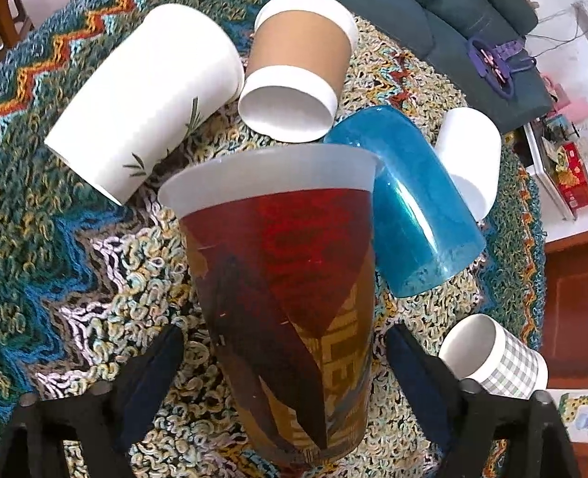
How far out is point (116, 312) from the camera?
0.380 feet

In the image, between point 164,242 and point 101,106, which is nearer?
point 101,106

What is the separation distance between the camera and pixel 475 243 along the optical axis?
13.0 centimetres

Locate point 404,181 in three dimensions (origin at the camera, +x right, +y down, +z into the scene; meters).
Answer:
(0.055, -0.028, 0.133)

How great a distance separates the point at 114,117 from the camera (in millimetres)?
89

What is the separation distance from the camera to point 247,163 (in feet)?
0.240

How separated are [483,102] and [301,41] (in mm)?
1412

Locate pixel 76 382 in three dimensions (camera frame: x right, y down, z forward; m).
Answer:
(-0.106, 0.070, 0.098)

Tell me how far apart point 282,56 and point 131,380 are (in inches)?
5.99

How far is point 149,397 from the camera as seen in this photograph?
0.239 feet

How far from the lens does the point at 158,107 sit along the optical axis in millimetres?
99

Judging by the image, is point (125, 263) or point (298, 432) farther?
point (125, 263)

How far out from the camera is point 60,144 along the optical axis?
8.1 cm

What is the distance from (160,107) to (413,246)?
131mm

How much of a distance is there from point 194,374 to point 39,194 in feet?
0.422

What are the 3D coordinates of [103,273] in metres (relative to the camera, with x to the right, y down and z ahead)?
(-0.093, 0.016, 0.118)

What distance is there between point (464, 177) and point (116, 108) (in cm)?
20.7

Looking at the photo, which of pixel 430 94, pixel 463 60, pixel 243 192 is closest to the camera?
pixel 243 192

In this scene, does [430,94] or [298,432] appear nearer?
[298,432]

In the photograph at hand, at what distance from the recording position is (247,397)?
87 mm

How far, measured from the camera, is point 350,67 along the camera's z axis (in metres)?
0.220

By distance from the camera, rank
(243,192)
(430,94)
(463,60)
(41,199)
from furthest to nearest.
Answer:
(463,60), (430,94), (41,199), (243,192)

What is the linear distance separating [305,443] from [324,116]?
14.8 cm
